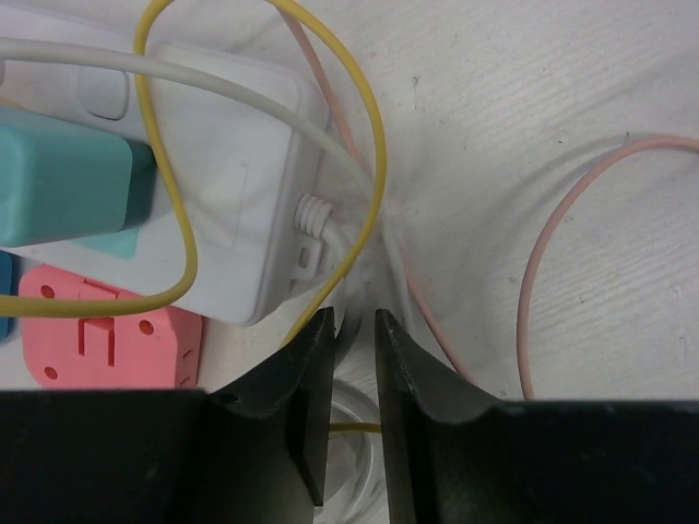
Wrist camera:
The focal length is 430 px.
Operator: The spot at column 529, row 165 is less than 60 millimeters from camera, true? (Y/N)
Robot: N
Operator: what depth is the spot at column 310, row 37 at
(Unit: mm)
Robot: 140 millimeters
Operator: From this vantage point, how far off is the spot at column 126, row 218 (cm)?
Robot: 12.2 centimeters
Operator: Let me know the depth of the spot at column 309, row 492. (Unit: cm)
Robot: 8.8 centimeters
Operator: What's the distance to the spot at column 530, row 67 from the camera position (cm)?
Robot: 13.2 centimeters
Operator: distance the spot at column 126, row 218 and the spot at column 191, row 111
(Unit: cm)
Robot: 3.6 centimeters
